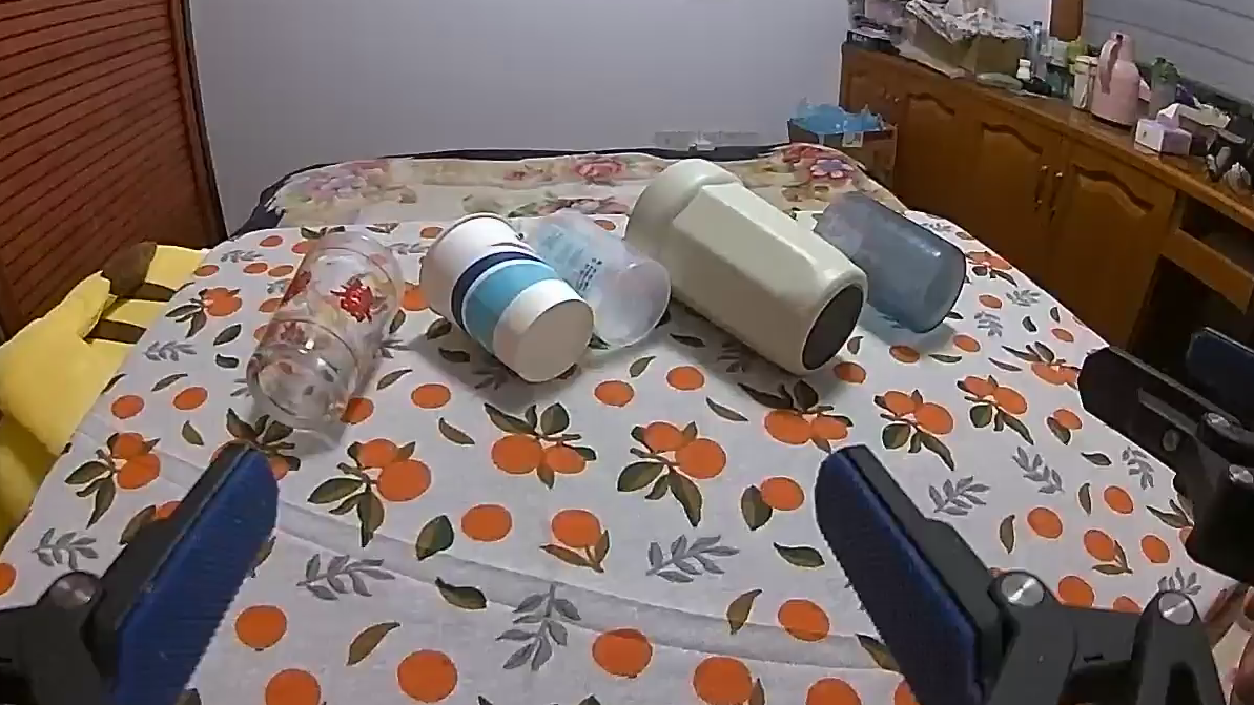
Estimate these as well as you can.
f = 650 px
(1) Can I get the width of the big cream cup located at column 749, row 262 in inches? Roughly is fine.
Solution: 3 in
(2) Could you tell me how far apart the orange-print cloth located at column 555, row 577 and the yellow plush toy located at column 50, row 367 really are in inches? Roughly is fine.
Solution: 19 in
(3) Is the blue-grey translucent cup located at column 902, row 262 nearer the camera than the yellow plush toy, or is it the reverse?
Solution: the blue-grey translucent cup
